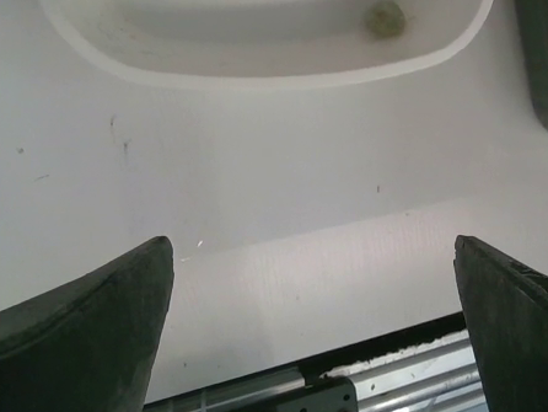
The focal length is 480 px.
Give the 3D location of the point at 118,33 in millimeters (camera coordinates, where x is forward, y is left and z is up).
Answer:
(316, 101, 112)

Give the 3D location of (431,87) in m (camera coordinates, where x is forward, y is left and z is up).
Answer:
(0.382, -0.131, 0.098)

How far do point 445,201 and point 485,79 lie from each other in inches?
4.34

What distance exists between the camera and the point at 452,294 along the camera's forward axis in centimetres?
43.5

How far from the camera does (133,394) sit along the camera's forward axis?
0.123 m

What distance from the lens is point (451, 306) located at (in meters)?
0.438

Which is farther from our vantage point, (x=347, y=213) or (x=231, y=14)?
(x=347, y=213)

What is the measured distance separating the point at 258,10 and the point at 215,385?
0.300 metres

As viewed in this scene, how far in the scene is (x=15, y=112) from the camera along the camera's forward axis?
327mm

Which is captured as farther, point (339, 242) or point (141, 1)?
point (339, 242)

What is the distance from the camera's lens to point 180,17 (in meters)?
0.331

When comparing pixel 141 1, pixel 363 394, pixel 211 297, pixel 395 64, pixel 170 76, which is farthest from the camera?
pixel 363 394

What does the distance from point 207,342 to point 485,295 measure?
309 mm

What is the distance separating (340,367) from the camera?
0.429 metres

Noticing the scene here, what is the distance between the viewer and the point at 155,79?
26.5 cm

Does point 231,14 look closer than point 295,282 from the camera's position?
Yes

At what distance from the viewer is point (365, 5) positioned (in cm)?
35.3

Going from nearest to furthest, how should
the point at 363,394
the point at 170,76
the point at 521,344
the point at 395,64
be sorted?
the point at 521,344 → the point at 170,76 → the point at 395,64 → the point at 363,394

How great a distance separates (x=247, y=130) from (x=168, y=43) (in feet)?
0.267

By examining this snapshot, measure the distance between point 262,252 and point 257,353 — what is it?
0.290 feet

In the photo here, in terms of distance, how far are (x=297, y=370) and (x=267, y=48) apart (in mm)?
269

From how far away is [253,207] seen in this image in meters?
0.376

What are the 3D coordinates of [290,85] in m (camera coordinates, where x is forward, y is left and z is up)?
(0.284, -0.010, 0.072)
